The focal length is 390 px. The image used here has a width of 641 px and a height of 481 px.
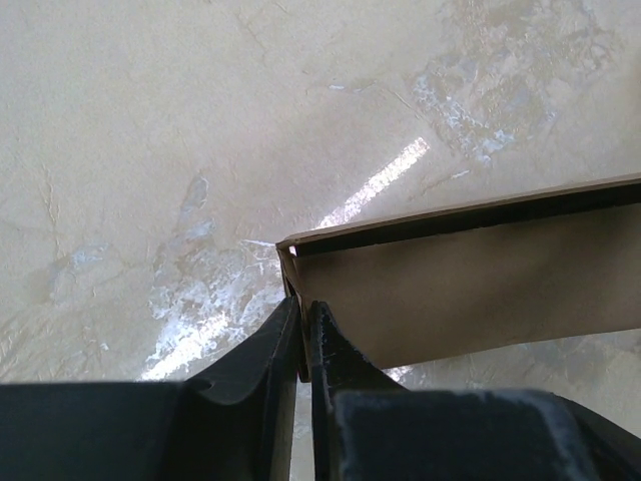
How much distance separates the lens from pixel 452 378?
0.780 feet

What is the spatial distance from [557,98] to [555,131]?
0.076 ft

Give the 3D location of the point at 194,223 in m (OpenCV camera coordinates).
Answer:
(-0.083, -0.012, 0.246)

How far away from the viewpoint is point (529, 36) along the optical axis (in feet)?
0.862

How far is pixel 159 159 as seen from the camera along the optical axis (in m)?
0.251

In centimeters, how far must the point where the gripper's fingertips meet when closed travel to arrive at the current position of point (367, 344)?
2.7

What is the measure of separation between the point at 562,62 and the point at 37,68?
1.154 feet

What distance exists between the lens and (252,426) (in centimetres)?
4.5

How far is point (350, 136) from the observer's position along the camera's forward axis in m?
0.254

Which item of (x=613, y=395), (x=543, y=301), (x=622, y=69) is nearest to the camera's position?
(x=543, y=301)

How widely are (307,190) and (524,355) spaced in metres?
0.169

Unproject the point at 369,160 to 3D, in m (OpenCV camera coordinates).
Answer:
(0.027, -0.053, 0.252)

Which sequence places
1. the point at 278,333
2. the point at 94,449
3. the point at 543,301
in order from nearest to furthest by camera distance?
the point at 94,449 → the point at 278,333 → the point at 543,301

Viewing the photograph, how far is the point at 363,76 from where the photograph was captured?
258mm

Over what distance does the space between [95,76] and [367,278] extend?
236mm

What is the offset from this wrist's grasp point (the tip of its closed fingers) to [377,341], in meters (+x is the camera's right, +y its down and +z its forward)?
(0.027, 0.013, 0.002)

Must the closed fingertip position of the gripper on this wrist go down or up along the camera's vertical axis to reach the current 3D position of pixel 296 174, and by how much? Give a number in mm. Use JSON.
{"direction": "up", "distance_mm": 68}

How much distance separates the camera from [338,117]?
25.5 centimetres

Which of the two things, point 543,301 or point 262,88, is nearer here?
point 543,301

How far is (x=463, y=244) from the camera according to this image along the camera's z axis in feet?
0.484

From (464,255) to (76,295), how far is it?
229mm

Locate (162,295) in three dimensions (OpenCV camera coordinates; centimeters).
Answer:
(-10.2, 3.2, 24.1)

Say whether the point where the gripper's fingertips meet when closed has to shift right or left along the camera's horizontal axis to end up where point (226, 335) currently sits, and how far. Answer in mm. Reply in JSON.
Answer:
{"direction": "left", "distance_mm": 53}

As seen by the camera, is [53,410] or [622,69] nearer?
[53,410]

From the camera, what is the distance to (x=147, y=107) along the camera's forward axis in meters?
0.254

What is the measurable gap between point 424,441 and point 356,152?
0.768 feet
